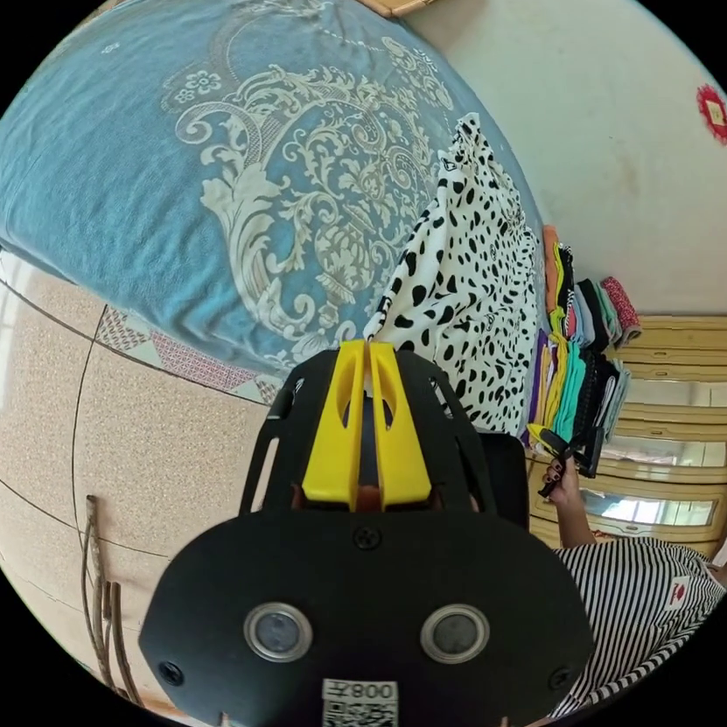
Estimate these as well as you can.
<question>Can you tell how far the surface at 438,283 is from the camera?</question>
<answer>0.36 meters</answer>
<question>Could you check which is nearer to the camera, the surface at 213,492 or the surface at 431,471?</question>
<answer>The surface at 431,471</answer>
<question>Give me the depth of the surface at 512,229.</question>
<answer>0.62 meters</answer>
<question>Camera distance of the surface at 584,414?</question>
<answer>0.95 meters</answer>
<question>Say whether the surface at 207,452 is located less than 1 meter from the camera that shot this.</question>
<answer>Yes</answer>
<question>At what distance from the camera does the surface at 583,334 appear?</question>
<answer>1.18 meters</answer>
